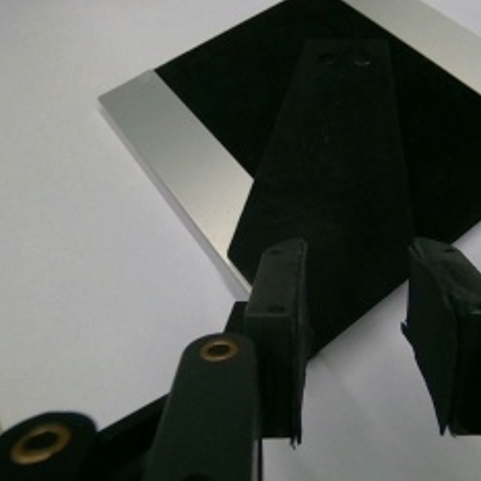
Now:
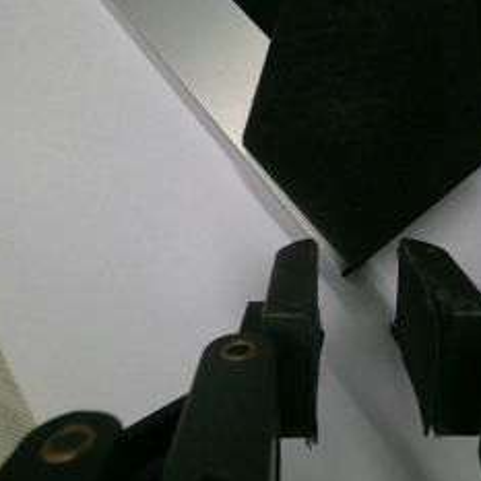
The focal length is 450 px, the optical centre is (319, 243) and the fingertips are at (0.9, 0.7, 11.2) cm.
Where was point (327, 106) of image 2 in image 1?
[293, 230]
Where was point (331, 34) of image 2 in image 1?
[300, 177]
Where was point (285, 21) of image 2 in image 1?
[265, 167]
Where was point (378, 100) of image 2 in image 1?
[332, 226]
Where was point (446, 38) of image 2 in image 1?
[385, 182]
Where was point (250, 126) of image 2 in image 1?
[234, 243]
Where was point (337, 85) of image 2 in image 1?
[303, 214]
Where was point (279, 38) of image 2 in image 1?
[260, 178]
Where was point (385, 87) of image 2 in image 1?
[339, 216]
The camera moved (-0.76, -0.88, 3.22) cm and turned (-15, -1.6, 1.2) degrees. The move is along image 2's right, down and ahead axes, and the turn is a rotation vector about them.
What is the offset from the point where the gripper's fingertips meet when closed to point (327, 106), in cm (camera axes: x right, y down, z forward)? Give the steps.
Match in image 1: (293, 230)
Lens distortion: small
Corrected for the turn = (293, 230) rotated by (15, 1.6, -1.2) degrees = (303, 109)
Parallax in x = 303 - 327 = -24 px
Pixels from centre = 303 - 319 = -16 px
Depth = (focal length * move right - pixels from centre * move ahead) / parallax = (450 * (-0.76) - (-16) * 3.22) / (-24) = (-342 - (-51.52)) / (-24) = -290.48 / (-24) = 12.1 cm
Right of the camera = (x - centre x) * depth / focal length = (327 - 319) * 12.1 / 450 = 0.2 cm
Down from the camera = (y - centre y) * depth / focal length = (106 - 243) * 12.1 / 450 = -3.7 cm
Offset = (right, down, depth) - fingertips = (0.2, -3.7, 12.1) - (0.9, 0.7, 11.2) = (-0.7, -4.4, 0.9) cm
Would the fingertips close on that exact spot? no
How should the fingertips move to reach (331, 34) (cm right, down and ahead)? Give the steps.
Match in image 1: (300, 177)
Lens distortion: small
Corrected for the turn = (300, 177) rotated by (15, 1.6, -1.2) degrees = (309, 49)
Parallax in x = 309 - 331 = -22 px
Pixels from centre = 309 - 319 = -10 px
Depth = (focal length * move right - pixels from centre * move ahead) / parallax = (450 * (-0.76) - (-10) * 3.22) / (-22) = (-342 - (-32.2)) / (-22) = -309.8 / (-22) = 14.1 cm
Right of the camera = (x - centre x) * depth / focal length = (331 - 319) * 14.1 / 450 = 0.4 cm
Down from the camera = (y - centre y) * depth / focal length = (34 - 243) * 14.1 / 450 = -6.5 cm
Offset = (right, down, depth) - fingertips = (0.4, -6.5, 14.1) - (0.9, 0.7, 11.2) = (-0.5, -7.2, 2.9) cm
Would the fingertips close on that exact spot? no
